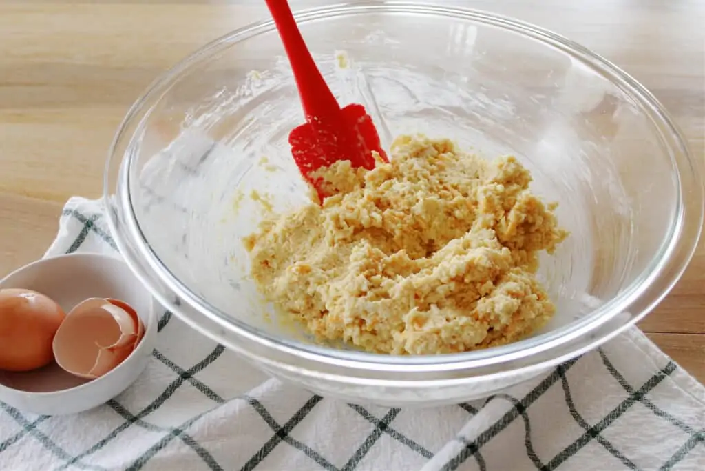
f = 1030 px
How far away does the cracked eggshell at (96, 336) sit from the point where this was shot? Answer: The estimated depth of the cracked eggshell at (96, 336) from the camera is 0.516m.
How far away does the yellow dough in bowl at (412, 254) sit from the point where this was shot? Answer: The estimated depth of the yellow dough in bowl at (412, 254) from the camera is 0.521m.
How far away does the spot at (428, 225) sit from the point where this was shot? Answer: The estimated depth of the spot at (428, 225) from the camera is 0.521m.
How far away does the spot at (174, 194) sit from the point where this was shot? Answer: The estimated depth of the spot at (174, 194) from the camera is 0.539m.
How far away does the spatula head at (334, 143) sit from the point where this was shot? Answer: The estimated depth of the spatula head at (334, 143) from the camera is 0.560m.
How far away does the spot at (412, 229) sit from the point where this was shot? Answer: The estimated depth of the spot at (412, 229) from the camera is 0.521m.
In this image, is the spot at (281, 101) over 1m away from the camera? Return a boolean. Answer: False
